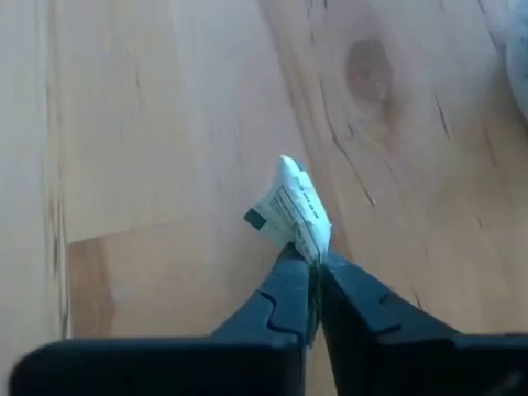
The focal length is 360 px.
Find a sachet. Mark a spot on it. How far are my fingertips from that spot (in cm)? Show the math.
Where the fingertips would meet: at (315, 260), depth ≈ 10.9 cm
Sachet: at (293, 212), depth ≈ 8.6 cm
Ahead = object depth - fingertip depth = 8.6 - 10.9 = -2.3 cm
Right of the fingertips ≈ -0.8 cm
Down from the fingertips ≈ -1.5 cm
Straight-line distance = sqrt(ahead^2 + right^2 + down^2) = sqrt((-2.3)^2 + (-0.8)^2 + (-1.5)^2) = 2.9 cm
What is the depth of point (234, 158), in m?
0.095
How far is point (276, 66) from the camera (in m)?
0.105
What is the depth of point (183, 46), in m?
0.106
